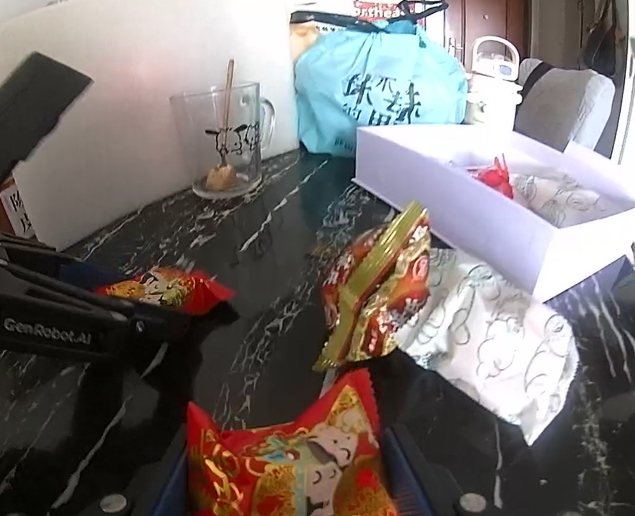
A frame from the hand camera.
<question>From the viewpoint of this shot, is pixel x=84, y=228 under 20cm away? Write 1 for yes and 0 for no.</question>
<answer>0</answer>
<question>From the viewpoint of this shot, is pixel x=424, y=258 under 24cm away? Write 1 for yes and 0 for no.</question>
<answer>1</answer>
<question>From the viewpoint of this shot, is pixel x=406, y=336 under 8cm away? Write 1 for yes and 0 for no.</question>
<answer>0</answer>
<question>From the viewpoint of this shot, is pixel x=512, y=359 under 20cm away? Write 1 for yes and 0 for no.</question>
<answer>1</answer>
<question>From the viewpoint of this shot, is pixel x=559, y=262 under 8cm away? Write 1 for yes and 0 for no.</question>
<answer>0</answer>
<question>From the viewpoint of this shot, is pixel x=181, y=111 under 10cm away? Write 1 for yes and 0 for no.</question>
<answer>0</answer>
